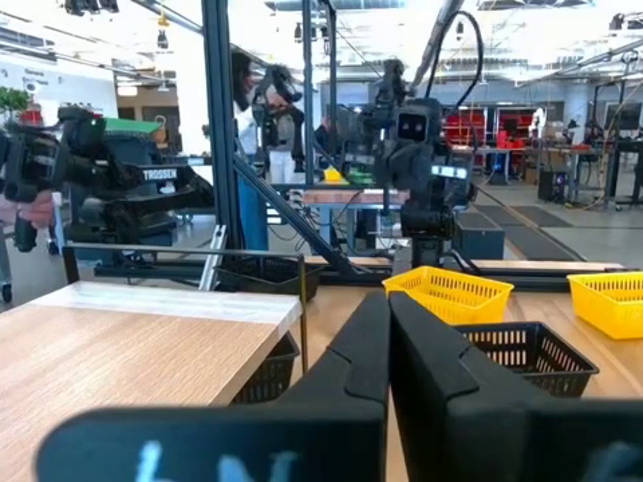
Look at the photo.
> At what distance from the camera does point <248, 347> appear, in centimeters? Digits only.
26.5
> At what distance from the camera does point <441, 287> appear, in centimeters? Digits only.
68.5
> At what distance from the camera does point <277, 371> appear, in centimeters? Digits only.
44.3
> At what distance from the camera does point <634, 98> appear, in centimeters? Digits only.
439.5
> At what distance from the camera does point <492, 93> appear, in centimeters? Digits only.
467.2
> At what distance from the camera does point <235, 380> appear, in centimeters? Digits only.
23.8
> please estimate depth for point <568, 173>
[centimeters] Digits only.
460.3
> Q: distance between point <441, 287> and point <568, 173>, in centimeters? Digits only.
476.7
